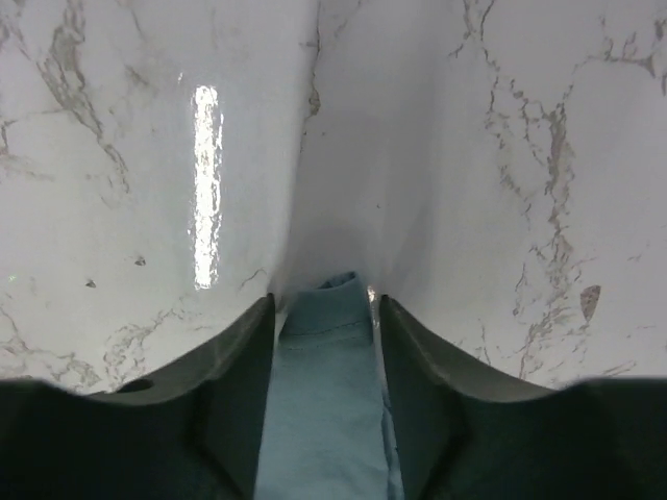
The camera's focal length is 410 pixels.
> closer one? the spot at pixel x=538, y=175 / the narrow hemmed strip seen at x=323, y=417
The spot at pixel x=538, y=175.
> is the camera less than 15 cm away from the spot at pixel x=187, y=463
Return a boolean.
True
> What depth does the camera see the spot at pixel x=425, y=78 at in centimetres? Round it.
12 cm.
